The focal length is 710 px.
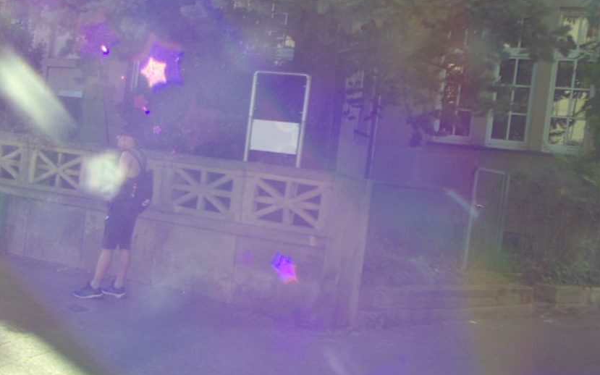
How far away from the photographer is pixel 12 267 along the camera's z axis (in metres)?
7.55

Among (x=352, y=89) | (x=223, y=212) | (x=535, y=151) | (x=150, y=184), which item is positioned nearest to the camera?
(x=150, y=184)

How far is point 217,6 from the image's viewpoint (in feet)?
17.7

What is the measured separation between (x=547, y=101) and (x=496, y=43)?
4220 mm

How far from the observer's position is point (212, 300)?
7194 mm

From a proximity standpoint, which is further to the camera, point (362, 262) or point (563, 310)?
point (563, 310)

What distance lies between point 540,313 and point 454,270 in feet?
3.60

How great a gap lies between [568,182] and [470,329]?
122 inches

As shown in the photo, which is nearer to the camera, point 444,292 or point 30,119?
point 444,292

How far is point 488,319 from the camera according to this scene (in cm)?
860

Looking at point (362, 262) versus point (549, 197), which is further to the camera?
point (549, 197)

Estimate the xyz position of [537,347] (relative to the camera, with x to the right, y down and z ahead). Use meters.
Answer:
(2.29, 1.52, 7.52)

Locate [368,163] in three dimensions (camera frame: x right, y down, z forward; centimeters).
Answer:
(114, -41, 1284)

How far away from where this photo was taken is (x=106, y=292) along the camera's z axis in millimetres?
6771

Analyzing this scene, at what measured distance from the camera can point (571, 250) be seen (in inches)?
416

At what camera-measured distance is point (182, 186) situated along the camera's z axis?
738cm

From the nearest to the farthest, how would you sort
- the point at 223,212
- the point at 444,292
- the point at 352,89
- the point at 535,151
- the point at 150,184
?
the point at 150,184 < the point at 223,212 < the point at 444,292 < the point at 352,89 < the point at 535,151

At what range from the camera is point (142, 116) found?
10.5m

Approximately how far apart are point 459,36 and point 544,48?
0.86 metres

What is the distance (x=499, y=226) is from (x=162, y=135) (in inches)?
222

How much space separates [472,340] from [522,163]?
543 centimetres

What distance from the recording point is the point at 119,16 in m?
5.78

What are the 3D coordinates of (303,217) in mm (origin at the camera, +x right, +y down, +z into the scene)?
(8, 281, 6970)
